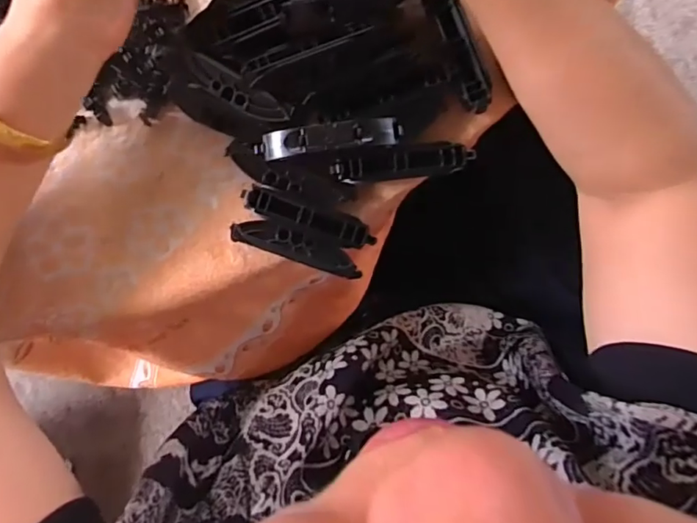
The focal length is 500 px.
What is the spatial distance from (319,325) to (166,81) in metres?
0.22

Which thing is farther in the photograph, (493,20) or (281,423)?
(281,423)

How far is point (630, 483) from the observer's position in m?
0.25

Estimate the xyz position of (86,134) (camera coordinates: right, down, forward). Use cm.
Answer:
(-16.5, -8.0, 29.6)

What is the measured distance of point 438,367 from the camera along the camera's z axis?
397 mm

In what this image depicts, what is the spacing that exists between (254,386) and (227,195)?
0.15 meters

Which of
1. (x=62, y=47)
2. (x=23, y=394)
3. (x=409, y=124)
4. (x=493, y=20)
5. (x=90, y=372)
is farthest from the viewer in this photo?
(x=23, y=394)

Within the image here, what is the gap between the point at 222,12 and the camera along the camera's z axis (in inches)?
10.53

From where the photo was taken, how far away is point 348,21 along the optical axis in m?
0.26

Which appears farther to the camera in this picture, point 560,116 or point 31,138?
point 560,116

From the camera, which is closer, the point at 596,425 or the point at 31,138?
the point at 31,138

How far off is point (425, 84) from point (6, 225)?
0.812 ft

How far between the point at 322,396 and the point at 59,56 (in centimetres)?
22.8

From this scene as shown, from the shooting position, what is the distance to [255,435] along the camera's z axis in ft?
0.98

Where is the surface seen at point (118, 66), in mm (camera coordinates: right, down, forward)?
(-140, -118, 284)

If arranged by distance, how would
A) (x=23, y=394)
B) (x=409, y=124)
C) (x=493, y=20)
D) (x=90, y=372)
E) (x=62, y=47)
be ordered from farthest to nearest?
(x=23, y=394)
(x=90, y=372)
(x=409, y=124)
(x=493, y=20)
(x=62, y=47)

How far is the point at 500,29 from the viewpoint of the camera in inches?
10.63

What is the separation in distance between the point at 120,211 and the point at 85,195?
0.02 metres

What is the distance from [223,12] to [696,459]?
31.3 cm

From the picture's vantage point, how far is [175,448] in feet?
0.92

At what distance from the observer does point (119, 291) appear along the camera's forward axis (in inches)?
11.85

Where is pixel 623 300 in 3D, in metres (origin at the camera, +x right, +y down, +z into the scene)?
(0.158, 0.022, 0.312)

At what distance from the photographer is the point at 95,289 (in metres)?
0.30
